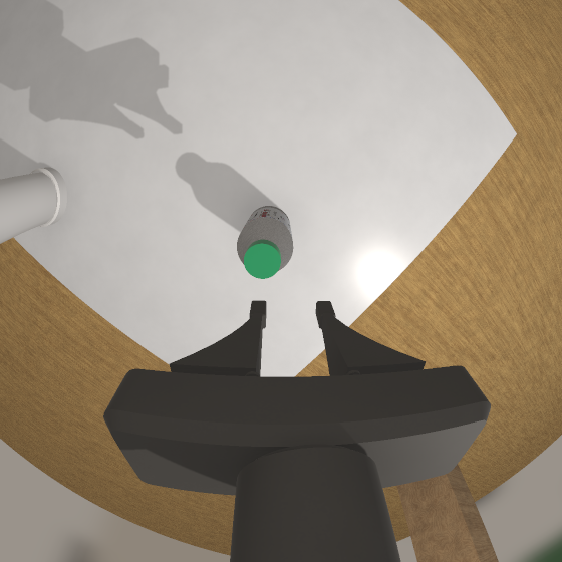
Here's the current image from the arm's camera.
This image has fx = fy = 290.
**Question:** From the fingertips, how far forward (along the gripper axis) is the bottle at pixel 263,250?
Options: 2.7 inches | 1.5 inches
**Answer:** 2.7 inches

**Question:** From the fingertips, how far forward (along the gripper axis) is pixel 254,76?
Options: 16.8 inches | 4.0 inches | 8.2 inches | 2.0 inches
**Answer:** 8.2 inches

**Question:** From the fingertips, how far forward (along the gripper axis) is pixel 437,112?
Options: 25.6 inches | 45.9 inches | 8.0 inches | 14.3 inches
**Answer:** 8.0 inches

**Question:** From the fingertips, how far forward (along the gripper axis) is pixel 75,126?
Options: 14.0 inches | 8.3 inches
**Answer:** 8.3 inches

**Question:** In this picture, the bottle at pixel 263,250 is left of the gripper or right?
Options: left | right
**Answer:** left

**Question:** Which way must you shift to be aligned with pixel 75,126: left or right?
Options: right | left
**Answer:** left

